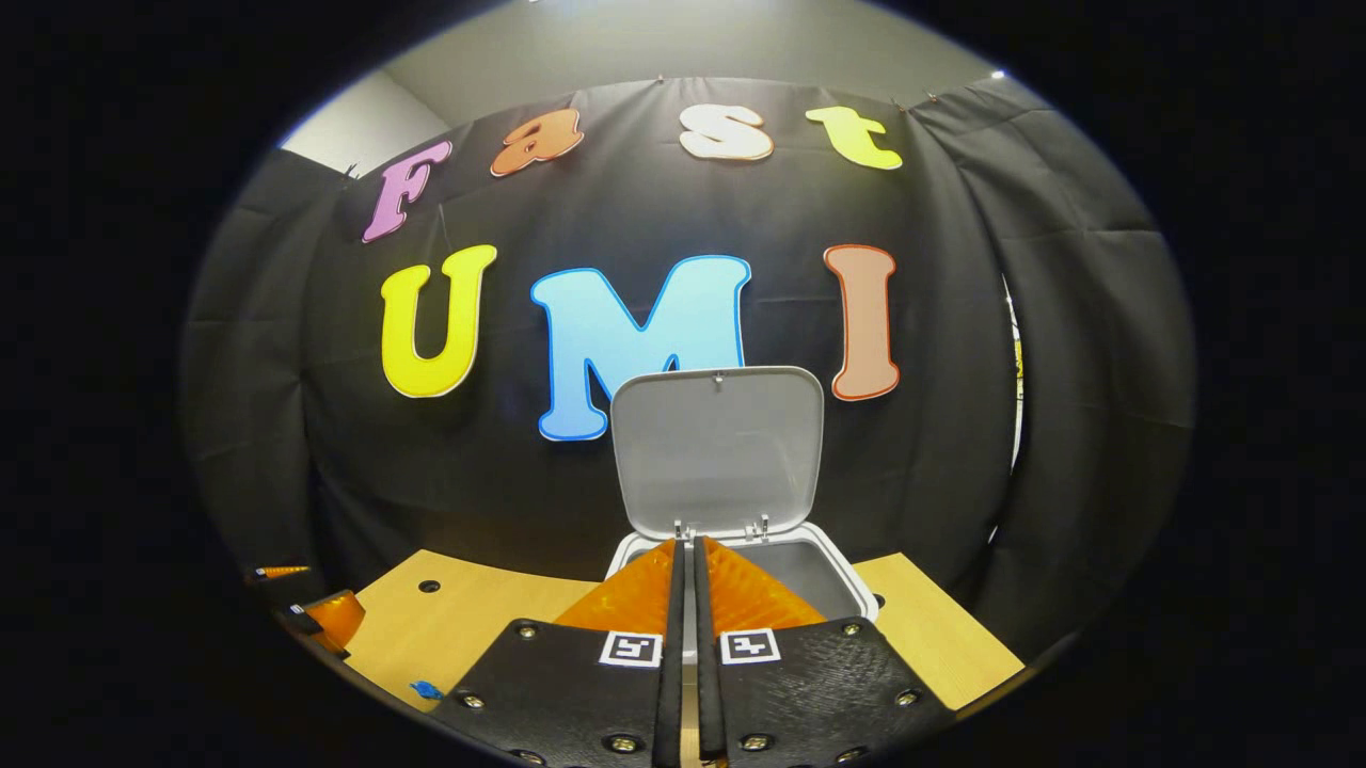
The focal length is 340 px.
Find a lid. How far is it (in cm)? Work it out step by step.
Location: (713, 428)
Edges: (616, 457), (820, 448)
Apparent span = √((820 - 616)² + (457 - 448)²) = 204 px
True span ≈ 19.0 cm
Depth = focal length × true span / apparent span = 340 × 19.0 / 204 = 31.7 cm
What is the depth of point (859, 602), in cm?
18.2
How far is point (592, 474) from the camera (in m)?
0.52
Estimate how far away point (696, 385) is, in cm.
28.7
